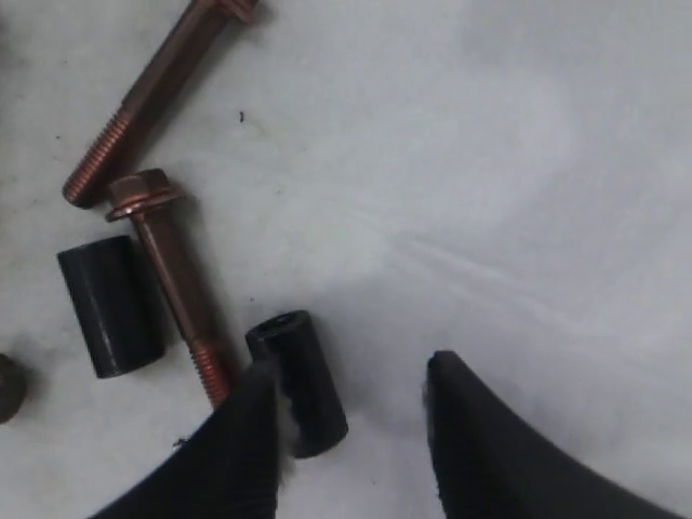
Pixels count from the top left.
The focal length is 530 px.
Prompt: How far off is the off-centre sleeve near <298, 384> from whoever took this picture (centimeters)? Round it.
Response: 13 cm

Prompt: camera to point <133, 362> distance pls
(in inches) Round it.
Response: 5 in

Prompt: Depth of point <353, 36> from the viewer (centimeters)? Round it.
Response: 13 cm

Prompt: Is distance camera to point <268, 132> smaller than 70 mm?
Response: no

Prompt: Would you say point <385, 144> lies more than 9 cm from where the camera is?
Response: yes

